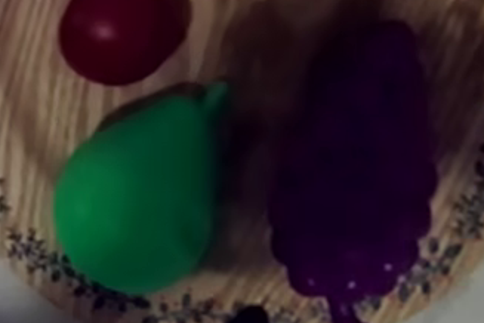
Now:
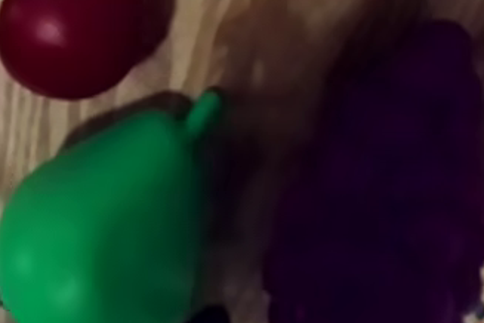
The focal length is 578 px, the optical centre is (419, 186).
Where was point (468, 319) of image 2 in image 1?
[423, 249]
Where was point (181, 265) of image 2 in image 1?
[204, 209]
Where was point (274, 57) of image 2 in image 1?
[268, 53]
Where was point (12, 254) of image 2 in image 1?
[72, 204]
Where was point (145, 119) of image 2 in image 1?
[174, 100]
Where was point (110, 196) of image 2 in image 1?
[154, 154]
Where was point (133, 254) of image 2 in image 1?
[172, 196]
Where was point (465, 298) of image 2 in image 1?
[419, 222]
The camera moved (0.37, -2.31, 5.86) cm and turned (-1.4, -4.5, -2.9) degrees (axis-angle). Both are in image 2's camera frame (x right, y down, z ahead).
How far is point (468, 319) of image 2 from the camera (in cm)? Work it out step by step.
In image 1: (423, 249)
Lens distortion: small
Corrected for the turn = (423, 249) rotated by (1.4, 4.5, 2.9) degrees = (466, 236)
Parallax in y = 236 − 319 = -83 px
Pixels from centre = 236 − 186 = 50 px
Depth = (focal length × move down − pixels from centre × move ahead) / parallax = (578 × (-2.31) − 50 × 5.86) / (-83) = (-1335.18 − 293) / (-83) = -1628.18 / (-83) = 19.6 cm
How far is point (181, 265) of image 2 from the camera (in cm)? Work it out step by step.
In image 1: (204, 209)
Lens distortion: too large to triangulate
Depth by eye ≈ 15.5 cm
